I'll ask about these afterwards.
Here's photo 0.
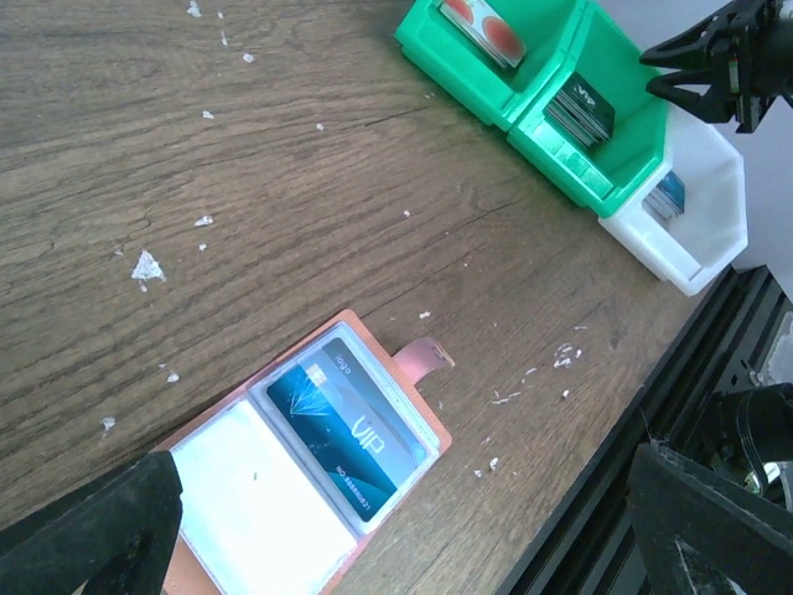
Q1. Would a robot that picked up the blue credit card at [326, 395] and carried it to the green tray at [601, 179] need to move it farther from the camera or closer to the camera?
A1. Farther.

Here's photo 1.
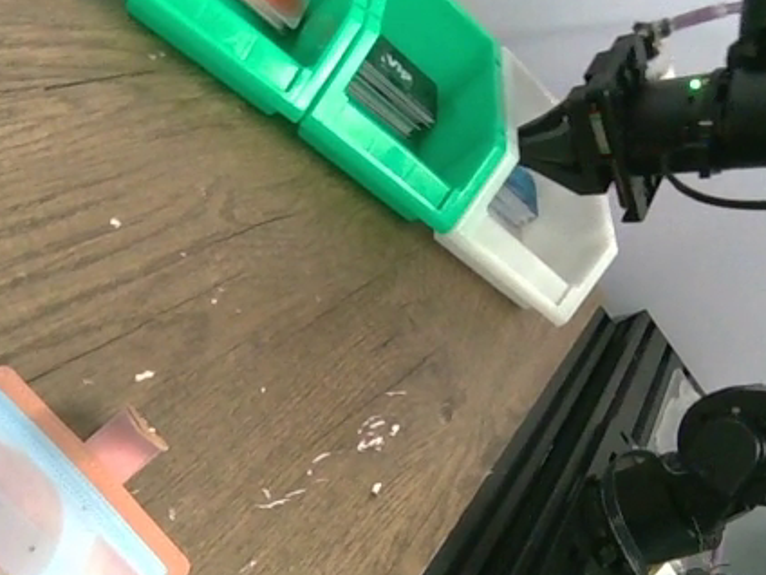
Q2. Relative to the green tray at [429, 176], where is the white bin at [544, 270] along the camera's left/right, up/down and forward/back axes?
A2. Right: 8.6 centimetres, down: 5.4 centimetres and forward: 4.5 centimetres.

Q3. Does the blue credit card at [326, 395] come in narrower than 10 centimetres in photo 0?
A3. Yes.

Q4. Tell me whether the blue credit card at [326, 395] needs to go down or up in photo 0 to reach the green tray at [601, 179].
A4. Up.

